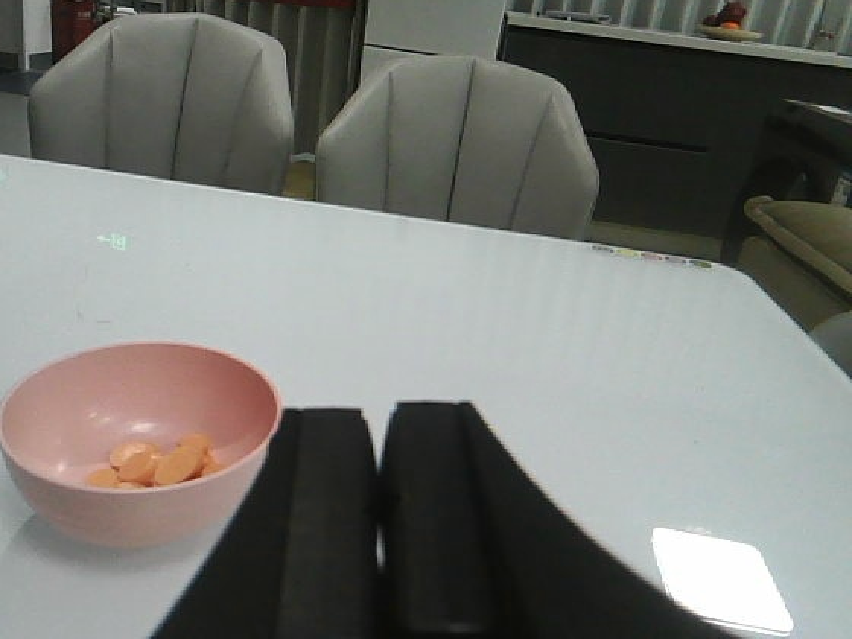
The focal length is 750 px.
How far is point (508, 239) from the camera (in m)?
0.880
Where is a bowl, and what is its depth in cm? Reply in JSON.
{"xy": [89, 402], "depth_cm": 40.8}
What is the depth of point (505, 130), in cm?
129.1
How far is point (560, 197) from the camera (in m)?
1.215
